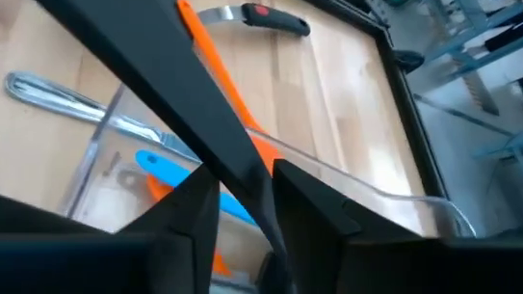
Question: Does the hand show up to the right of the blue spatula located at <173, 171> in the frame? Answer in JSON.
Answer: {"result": true}

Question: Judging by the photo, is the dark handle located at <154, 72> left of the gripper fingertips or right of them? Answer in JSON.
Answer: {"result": "left"}

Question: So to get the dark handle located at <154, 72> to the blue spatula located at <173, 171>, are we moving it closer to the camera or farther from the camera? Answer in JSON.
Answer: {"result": "farther"}

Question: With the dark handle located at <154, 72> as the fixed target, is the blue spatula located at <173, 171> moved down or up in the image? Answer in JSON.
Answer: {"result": "up"}

